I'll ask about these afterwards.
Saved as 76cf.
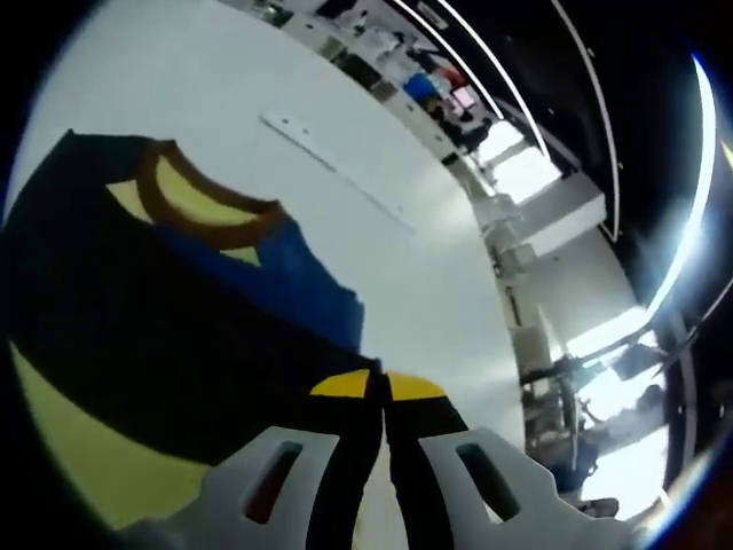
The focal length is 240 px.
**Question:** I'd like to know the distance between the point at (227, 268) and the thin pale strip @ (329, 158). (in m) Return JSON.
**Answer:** {"estimate_m": 0.226}

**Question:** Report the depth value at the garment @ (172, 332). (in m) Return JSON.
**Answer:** {"estimate_m": 0.097}

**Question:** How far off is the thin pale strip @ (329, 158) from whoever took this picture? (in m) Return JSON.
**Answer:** {"estimate_m": 0.308}

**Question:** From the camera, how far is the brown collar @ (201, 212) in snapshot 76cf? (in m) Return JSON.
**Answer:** {"estimate_m": 0.142}

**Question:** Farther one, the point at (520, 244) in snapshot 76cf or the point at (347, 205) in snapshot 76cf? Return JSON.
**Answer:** {"estimate": "point at (520, 244) in snapshot 76cf"}

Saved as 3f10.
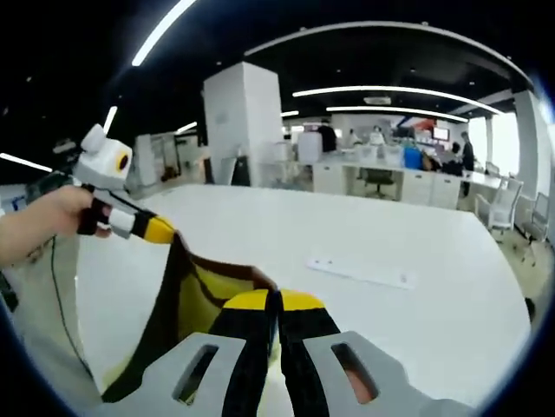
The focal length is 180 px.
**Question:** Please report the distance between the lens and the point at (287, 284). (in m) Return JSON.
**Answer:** {"estimate_m": 0.394}

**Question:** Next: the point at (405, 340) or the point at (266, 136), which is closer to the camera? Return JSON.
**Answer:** {"estimate": "point at (405, 340)"}

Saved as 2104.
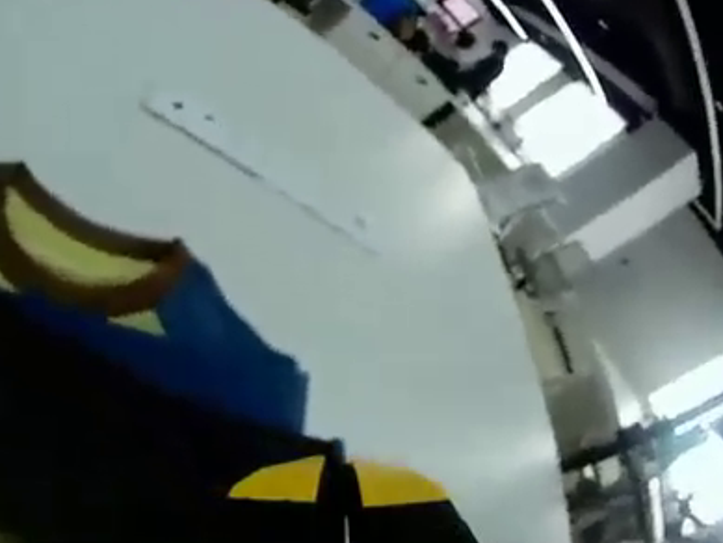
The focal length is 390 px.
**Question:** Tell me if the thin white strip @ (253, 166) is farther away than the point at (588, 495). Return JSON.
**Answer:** {"estimate": false}

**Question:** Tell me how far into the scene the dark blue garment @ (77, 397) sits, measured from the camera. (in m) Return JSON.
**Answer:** {"estimate_m": 0.141}

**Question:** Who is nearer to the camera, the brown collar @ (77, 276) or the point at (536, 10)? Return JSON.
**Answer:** {"estimate": "brown collar @ (77, 276)"}

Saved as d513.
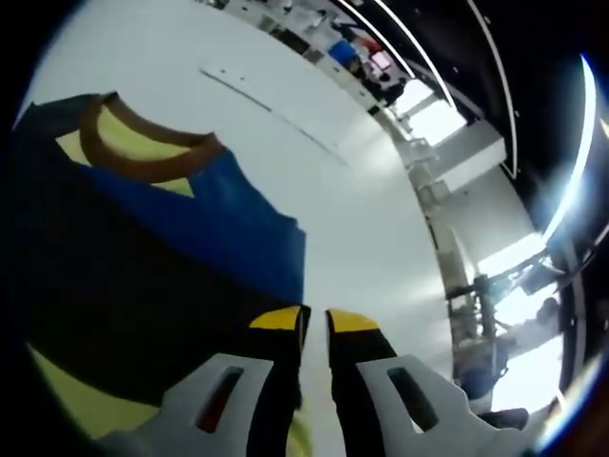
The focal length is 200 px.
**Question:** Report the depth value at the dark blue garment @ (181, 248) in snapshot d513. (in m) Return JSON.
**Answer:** {"estimate_m": 0.105}

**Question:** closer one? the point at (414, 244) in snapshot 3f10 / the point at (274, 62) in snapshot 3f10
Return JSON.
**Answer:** {"estimate": "point at (414, 244) in snapshot 3f10"}

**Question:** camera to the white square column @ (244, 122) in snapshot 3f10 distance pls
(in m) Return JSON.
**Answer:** {"estimate_m": 2.657}

